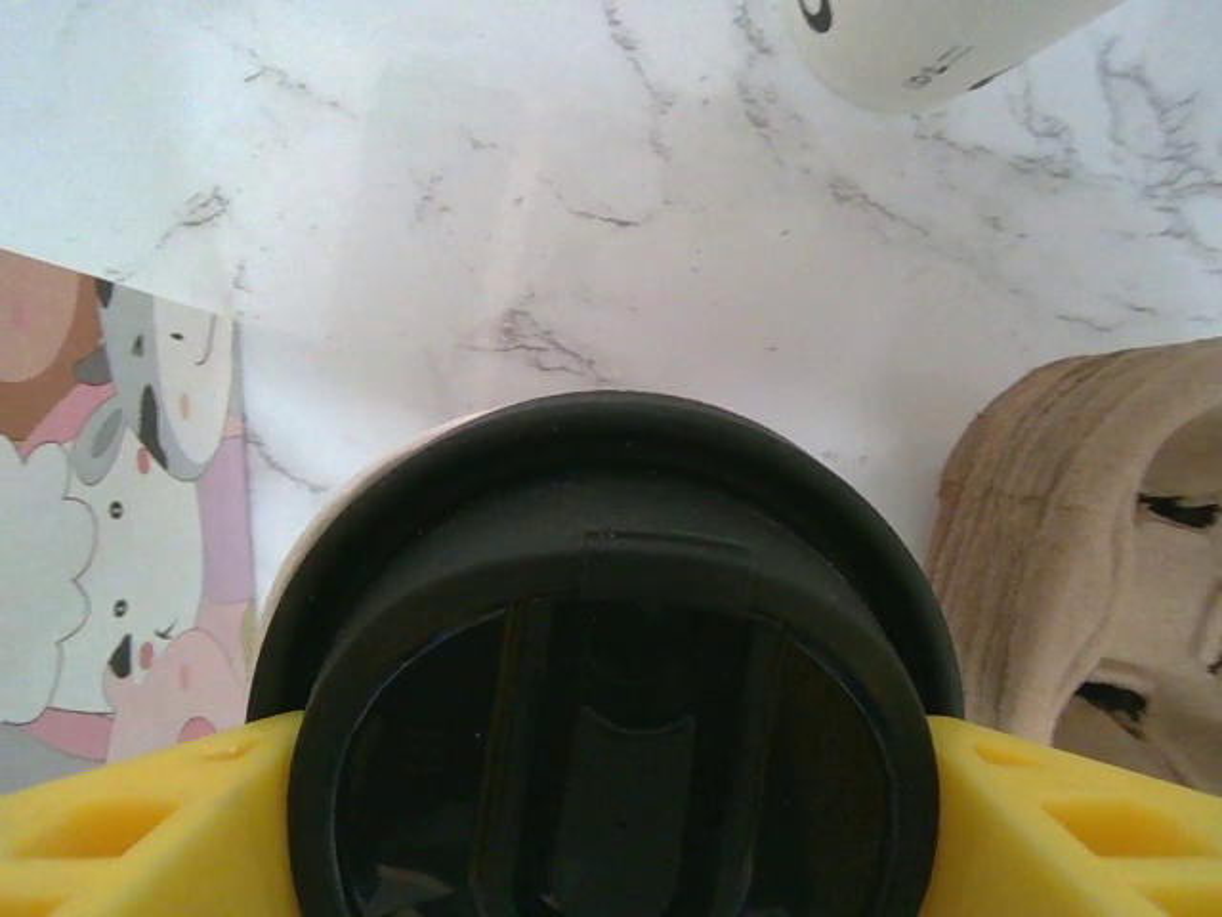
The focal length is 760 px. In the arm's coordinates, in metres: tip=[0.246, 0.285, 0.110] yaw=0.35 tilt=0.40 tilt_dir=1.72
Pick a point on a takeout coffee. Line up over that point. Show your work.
Takeout coffee: at (611, 669)
Spot straight below the gripper: (614, 750)
Offset right in the image ≈ -0.002 m
Offset up in the image ≈ 0.016 m
Image right, in the arm's axes = (cos(yaw), sin(yaw)) = (cos(0.35), sin(0.35)) = (0.939, 0.343)
Image up, in the arm's axes = (-sin(yaw), cos(yaw)) = (-0.343, 0.939)
Move = offset right · image right + offset up · image up = -0.002 · (0.939, 0.343) + 0.016 · (-0.343, 0.939) = (-0.007, 0.014) m
New position = tip + move = (0.246, 0.285) + (-0.007, 0.014) = (0.239, 0.299) m
Distance to move = √((-0.007)² + 0.014²) = 0.016 m
Already lined up (within 0.02 m)? 0.016 < 0.02, so yes
